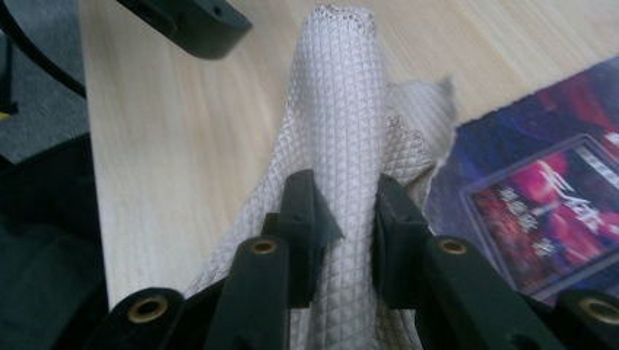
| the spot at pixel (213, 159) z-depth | 13.6 cm. |
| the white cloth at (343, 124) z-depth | 8.4 cm. |
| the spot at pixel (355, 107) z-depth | 8.5 cm. |
